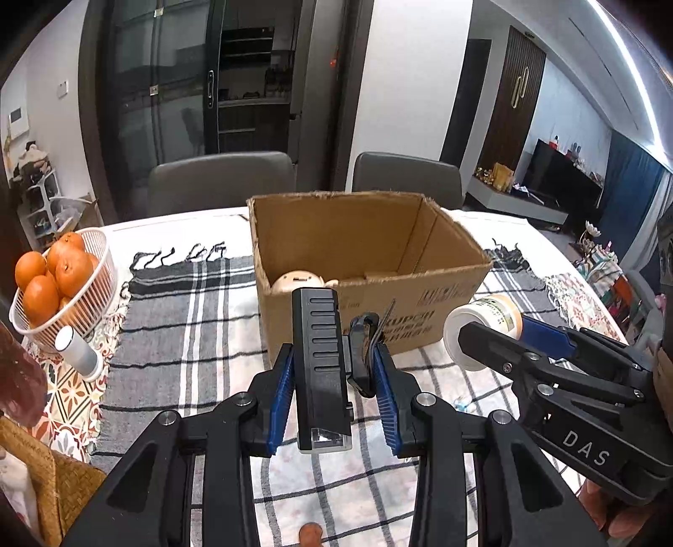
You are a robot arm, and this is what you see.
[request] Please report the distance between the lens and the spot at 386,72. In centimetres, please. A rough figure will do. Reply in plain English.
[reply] Close to 97 cm.
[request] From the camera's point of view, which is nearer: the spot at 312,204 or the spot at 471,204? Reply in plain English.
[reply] The closer one is the spot at 312,204.
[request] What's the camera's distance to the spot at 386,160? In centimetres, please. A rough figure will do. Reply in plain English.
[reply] Looks like 64 cm.
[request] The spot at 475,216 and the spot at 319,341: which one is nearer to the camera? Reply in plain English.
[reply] The spot at 319,341 is nearer.
